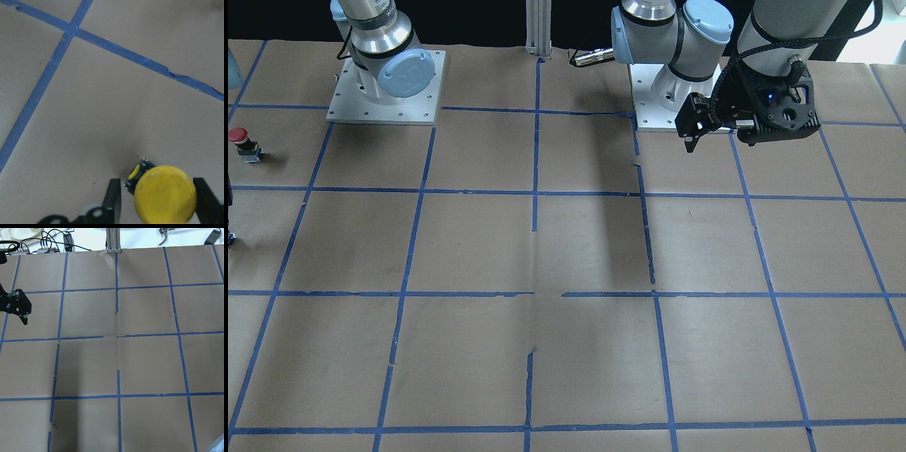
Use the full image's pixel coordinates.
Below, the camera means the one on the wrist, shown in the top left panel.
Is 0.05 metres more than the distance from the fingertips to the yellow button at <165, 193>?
yes

